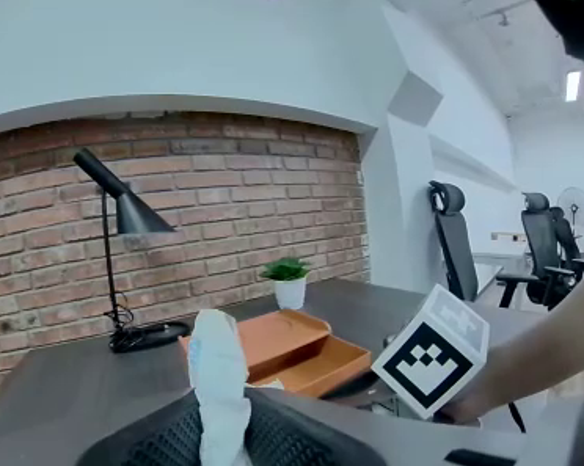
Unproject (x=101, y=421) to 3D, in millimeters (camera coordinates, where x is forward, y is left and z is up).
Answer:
(215, 281, -289)

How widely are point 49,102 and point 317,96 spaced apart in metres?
0.894

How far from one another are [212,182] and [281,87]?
0.425 metres

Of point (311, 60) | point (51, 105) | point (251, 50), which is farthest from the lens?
point (311, 60)

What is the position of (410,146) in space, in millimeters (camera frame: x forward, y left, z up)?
(1191, -607, 441)

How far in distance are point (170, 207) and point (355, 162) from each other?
931 mm

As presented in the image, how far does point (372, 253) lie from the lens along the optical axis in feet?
4.080

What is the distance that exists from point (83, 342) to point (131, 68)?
0.824 m

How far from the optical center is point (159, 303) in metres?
0.649

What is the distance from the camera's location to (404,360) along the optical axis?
17.4 cm

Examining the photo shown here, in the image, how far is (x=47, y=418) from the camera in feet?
0.596

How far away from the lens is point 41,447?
0.125m

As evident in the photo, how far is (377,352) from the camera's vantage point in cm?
44.7

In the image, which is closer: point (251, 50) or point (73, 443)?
point (73, 443)

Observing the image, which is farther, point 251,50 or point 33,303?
point 251,50

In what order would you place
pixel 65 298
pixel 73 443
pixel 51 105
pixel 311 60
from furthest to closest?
pixel 311 60 > pixel 65 298 > pixel 51 105 > pixel 73 443

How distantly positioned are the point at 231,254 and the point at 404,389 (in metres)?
0.718

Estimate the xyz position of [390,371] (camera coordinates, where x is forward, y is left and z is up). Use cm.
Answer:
(17.7, -8.7, -11.0)

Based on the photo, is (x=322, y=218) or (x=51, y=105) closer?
(x=51, y=105)

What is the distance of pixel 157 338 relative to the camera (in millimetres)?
507

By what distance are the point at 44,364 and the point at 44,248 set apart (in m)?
0.340

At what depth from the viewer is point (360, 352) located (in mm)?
349

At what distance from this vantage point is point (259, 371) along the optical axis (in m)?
0.322
